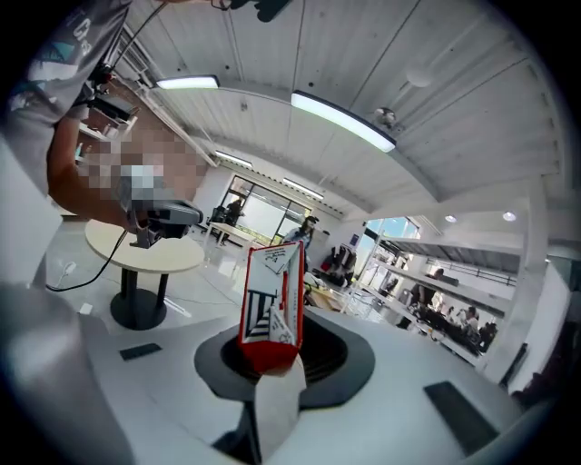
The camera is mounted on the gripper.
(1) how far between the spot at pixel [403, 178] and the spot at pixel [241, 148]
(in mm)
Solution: ~3903 mm
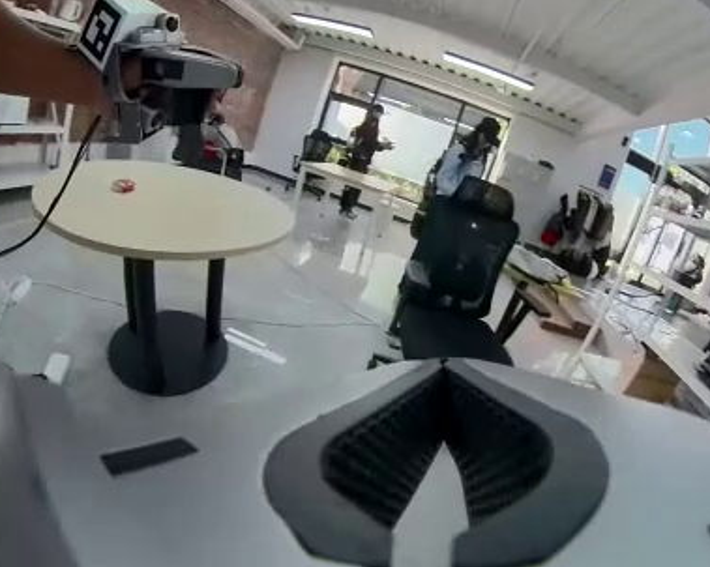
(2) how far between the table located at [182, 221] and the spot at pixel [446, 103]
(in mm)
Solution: ~5074 mm
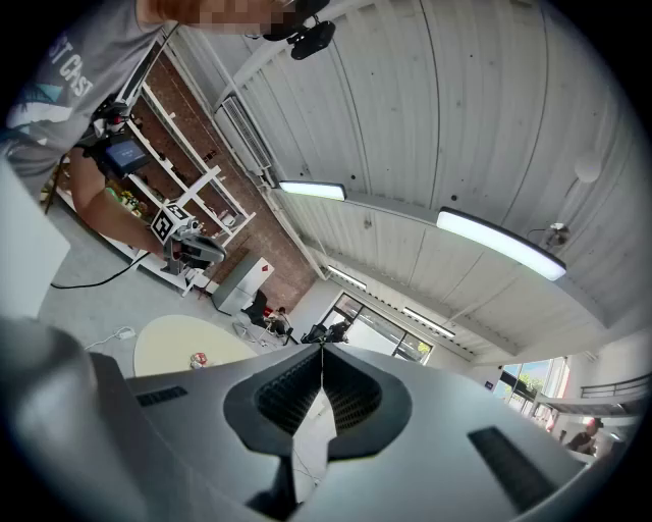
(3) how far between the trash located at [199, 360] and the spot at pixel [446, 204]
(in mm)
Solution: ~2394 mm
